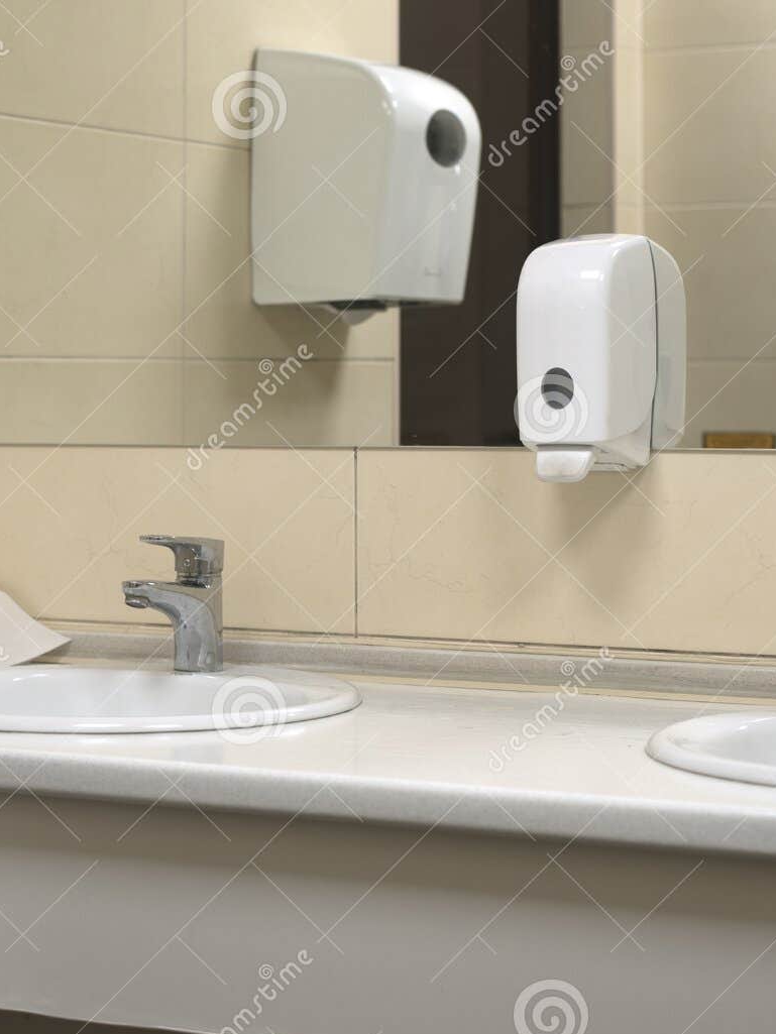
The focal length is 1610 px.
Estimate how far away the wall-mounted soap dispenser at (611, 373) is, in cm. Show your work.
Edge pixels: (578, 237), (578, 481)
True span ≈ 23.2 cm
Span in pixels = 481 - 237 = 244 px
Depth = focal length × true span / span in pixels = 1610 × 23.2 / 244 = 153.1 cm
